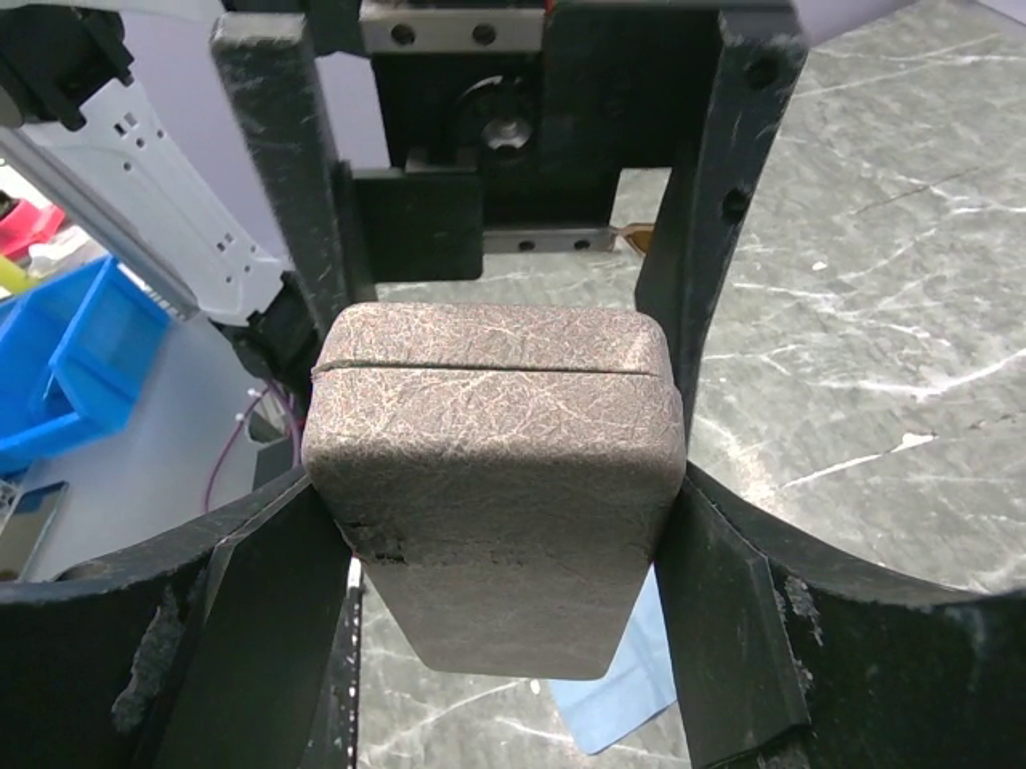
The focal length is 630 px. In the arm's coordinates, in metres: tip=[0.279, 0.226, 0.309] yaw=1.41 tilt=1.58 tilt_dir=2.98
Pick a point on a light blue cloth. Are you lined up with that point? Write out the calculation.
Light blue cloth: at (603, 708)
Going straight down, the gripper lands at: (502, 459)
Error right in the picture: about -0.057 m (measured in the arm's xy plane; from this camera angle, the point appears right of the landing spot)
Error up in the picture: about 0.015 m (measured in the arm's xy plane; from this camera angle, the point appears below the landing spot)
Picture right, in the arm's axes = (cos(yaw), sin(yaw)) = (cos(1.41), sin(1.41)) = (0.160, 0.987)
Picture up, in the arm's axes = (-sin(yaw), cos(yaw)) = (-0.987, 0.160)
Move = error right * picture right + error up * picture up = -0.057 * (0.160, 0.987) + 0.015 * (-0.987, 0.160) = (-0.024, -0.054) m
Goal = tip + move = (0.279, 0.226) + (-0.024, -0.054) = (0.255, 0.172) m
Distance to move = sqrt((-0.024)^2 + (-0.054)^2) = 0.059 m
Lined up (within 0.02 m)? 0.059 >= 0.02, so no
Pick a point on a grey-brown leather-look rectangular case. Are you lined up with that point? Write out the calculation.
Grey-brown leather-look rectangular case: at (492, 449)
Going straight down, the gripper lands at: (502, 459)
Error right in the picture: about 0.015 m
Error up in the picture: about -0.025 m
Picture right, in the arm's axes = (cos(yaw), sin(yaw)) = (cos(1.41), sin(1.41)) = (0.160, 0.987)
Picture up, in the arm's axes = (-sin(yaw), cos(yaw)) = (-0.987, 0.160)
Move = error right * picture right + error up * picture up = 0.015 * (0.160, 0.987) + (-0.025) * (-0.987, 0.160) = (0.027, 0.011) m
Goal = tip + move = (0.279, 0.226) + (0.027, 0.011) = (0.306, 0.237) m
Distance to move = sqrt(0.027^2 + 0.011^2) = 0.029 m
Lined up (within 0.02 m)? 0.029 >= 0.02, so no
